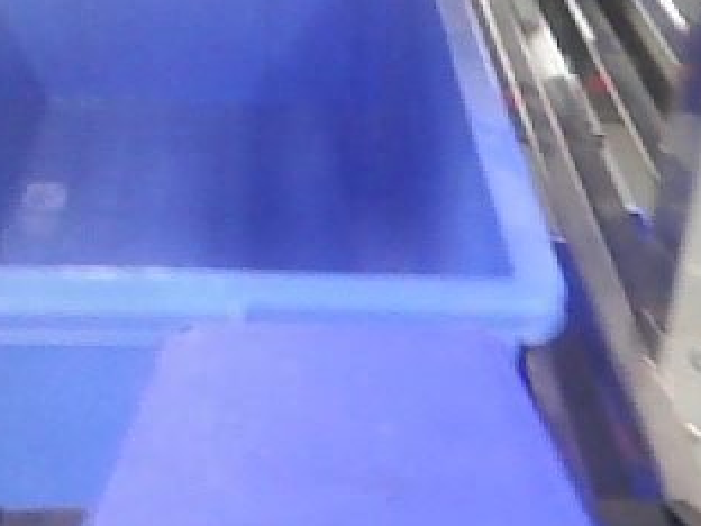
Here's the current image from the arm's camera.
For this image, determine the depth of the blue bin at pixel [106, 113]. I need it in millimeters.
~818 millimeters
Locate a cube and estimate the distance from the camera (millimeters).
This image doesn't seem to have a cube in it.
